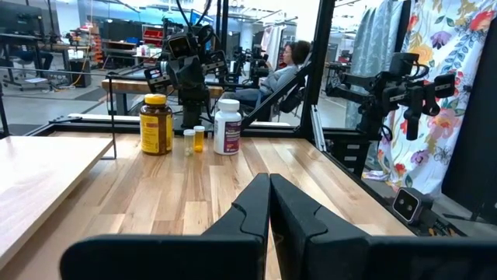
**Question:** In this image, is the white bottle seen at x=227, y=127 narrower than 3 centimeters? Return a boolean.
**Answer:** False

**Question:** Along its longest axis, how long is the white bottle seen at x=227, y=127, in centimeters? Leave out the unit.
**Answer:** 13.5

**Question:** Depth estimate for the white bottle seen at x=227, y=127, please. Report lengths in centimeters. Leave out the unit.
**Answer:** 58.9

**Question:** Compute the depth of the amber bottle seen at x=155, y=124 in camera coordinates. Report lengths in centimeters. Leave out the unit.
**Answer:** 56.2

